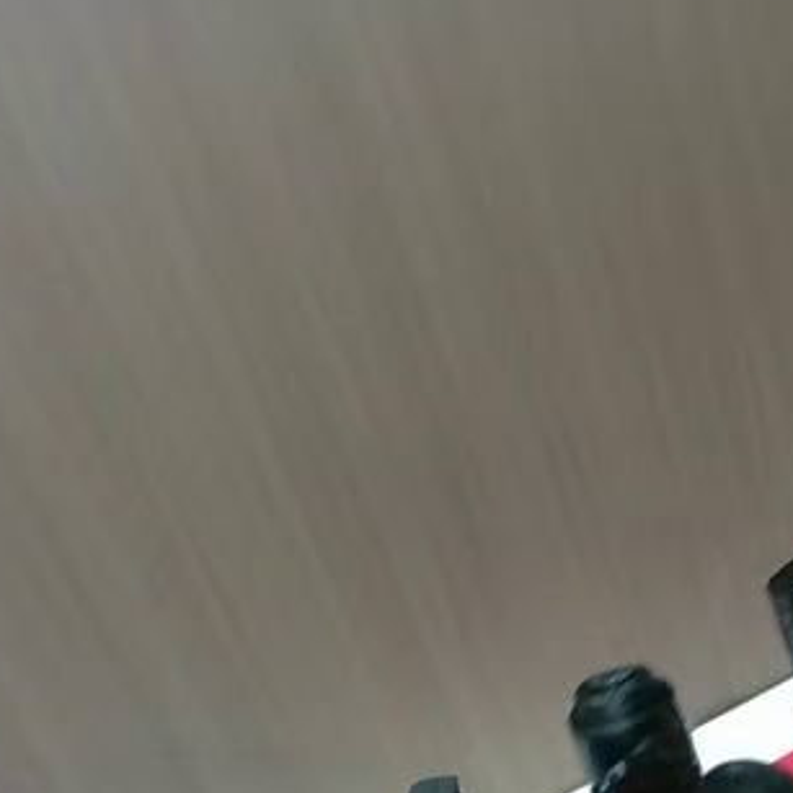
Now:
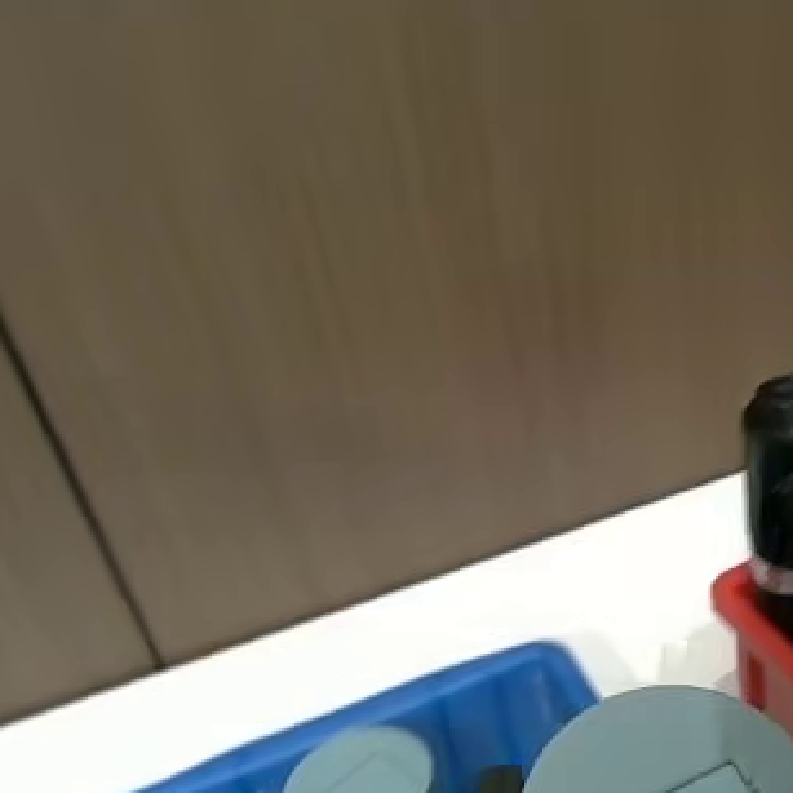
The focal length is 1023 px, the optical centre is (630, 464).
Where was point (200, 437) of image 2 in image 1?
[134, 788]
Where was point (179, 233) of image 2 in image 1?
[93, 609]
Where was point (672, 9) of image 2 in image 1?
[519, 337]
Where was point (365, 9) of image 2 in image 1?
[237, 393]
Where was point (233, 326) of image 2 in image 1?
[153, 681]
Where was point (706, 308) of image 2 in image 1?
[612, 586]
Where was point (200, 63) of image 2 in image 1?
[96, 464]
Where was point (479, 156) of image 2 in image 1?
[361, 493]
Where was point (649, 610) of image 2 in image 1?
out of view
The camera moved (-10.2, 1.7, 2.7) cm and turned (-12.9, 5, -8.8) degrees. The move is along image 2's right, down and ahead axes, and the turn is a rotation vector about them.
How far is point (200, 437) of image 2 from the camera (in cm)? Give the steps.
Match in image 1: (134, 788)
Lens distortion: small
Corrected for the turn = (134, 788) rotated by (12.9, -5, 8.8) degrees = (12, 472)
Disparity in x = 12 - 200 = -188 px
Pixels from centre = 12 - 630 = -618 px
Depth = (focal length * move right - pixels from centre * move ahead) / disparity = (1023 * (-10.2) - (-618) * 2.7) / (-188) = (-10434.6 - (-1668.6)) / (-188) = -8766 / (-188) = 46.6 cm
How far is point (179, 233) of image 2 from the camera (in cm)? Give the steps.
Match in image 1: (93, 609)
Lens distortion: small
Corrected for the turn = (93, 609) rotated by (12.9, -5, 8.8) degrees = (-27, 284)
Disparity in x = -27 - 179 = -206 px
Pixels from centre = -27 - 630 = -657 px
Depth = (focal length * move right - pixels from centre * move ahead) / disparity = (1023 * (-10.2) - (-657) * 2.7) / (-206) = (-10434.6 - (-1773.9)) / (-206) = -8660.7 / (-206) = 42.0 cm
